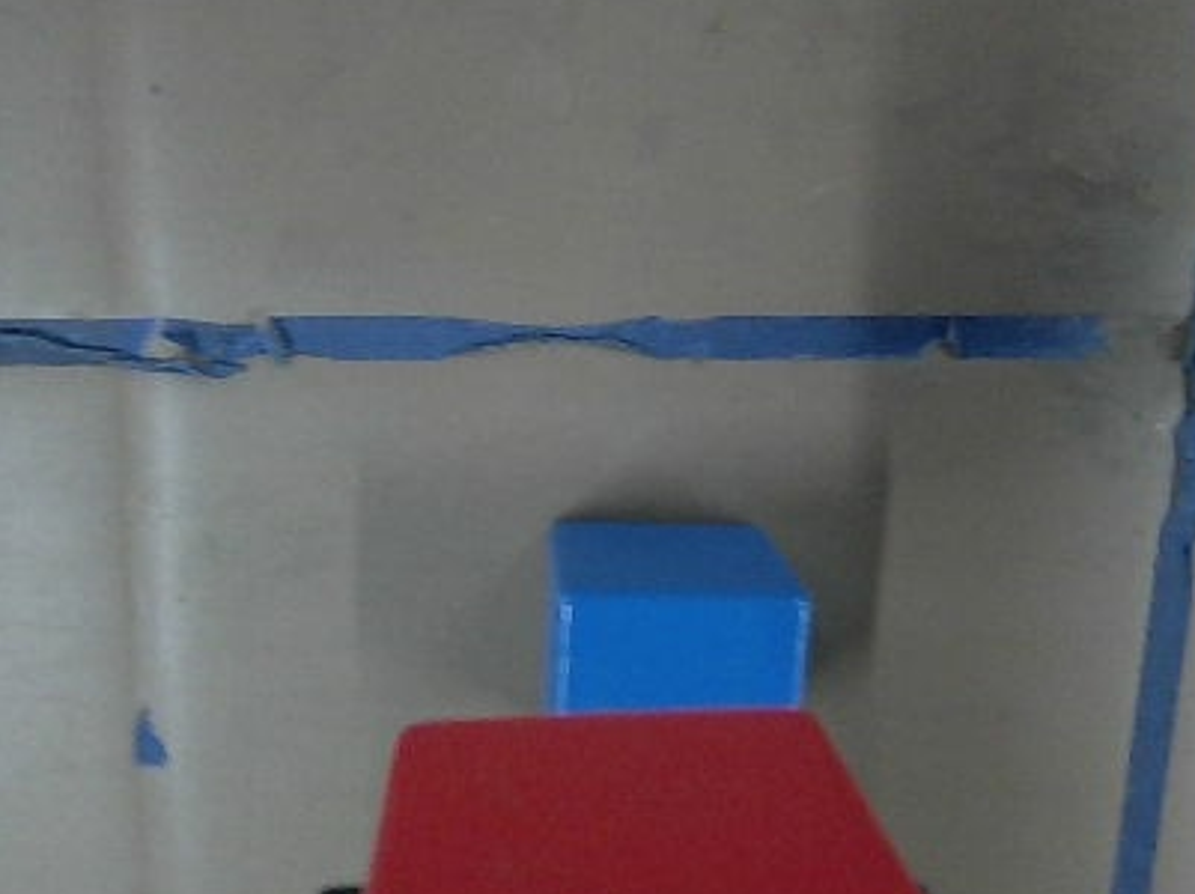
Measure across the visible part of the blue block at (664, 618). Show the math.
True span ≈ 4.9 cm
Endpoints: (555, 618), (809, 618)
Span in pixels = 809 - 555 = 254 px
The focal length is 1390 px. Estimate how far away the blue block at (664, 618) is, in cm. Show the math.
Distance = focal length × true span / span in pixels = 1390 × 4.9 / 254 = 26.8 cm
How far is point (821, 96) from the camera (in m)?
0.296
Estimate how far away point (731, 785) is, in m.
0.139
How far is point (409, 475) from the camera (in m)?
0.314
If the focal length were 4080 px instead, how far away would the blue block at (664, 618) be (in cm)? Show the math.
Distance = focal length × true span / span in pixels = 4080 × 4.9 / 254 = 78.7 cm
